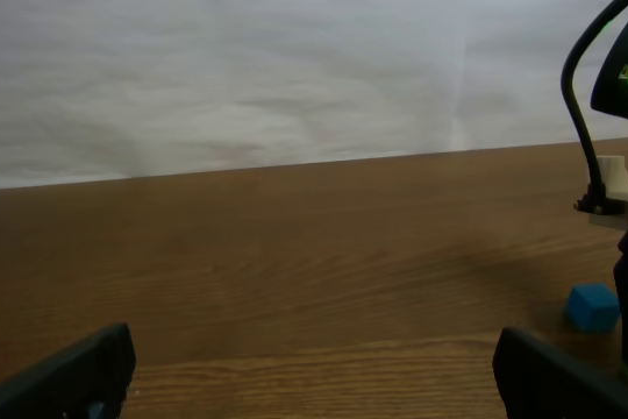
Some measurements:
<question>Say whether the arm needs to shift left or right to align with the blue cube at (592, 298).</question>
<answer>Right</answer>
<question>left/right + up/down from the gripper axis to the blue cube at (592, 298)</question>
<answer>21.7 cm right, 12.3 cm down</answer>
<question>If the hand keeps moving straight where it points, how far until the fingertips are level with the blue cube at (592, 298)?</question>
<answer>18.1 cm</answer>
